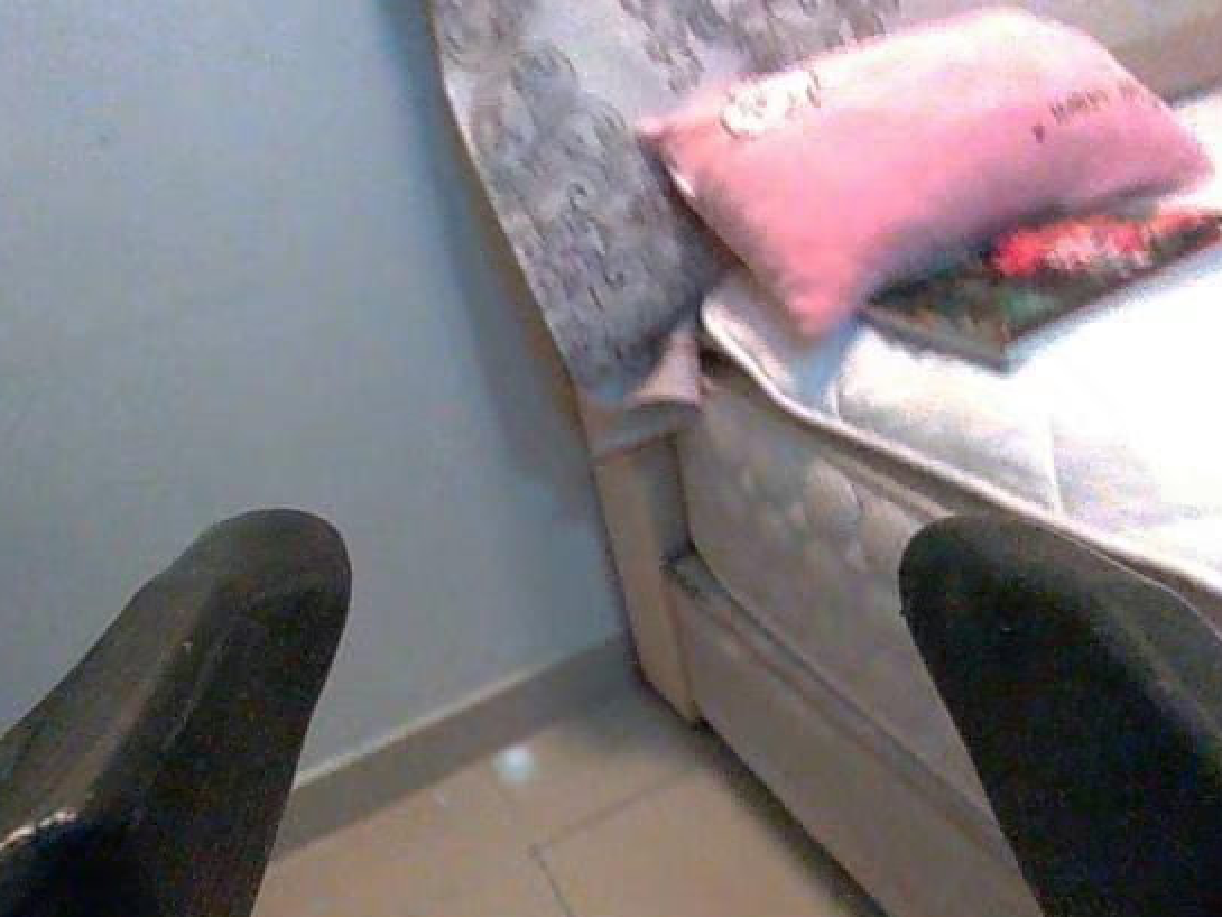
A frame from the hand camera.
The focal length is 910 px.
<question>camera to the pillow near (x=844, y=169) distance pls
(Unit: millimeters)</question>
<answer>694 millimeters</answer>
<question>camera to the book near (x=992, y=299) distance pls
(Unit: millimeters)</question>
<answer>642 millimeters</answer>
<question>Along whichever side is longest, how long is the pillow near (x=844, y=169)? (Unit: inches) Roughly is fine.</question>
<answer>14 inches</answer>
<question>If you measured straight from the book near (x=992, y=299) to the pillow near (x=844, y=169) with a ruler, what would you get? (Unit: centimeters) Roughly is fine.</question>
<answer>15 centimeters</answer>
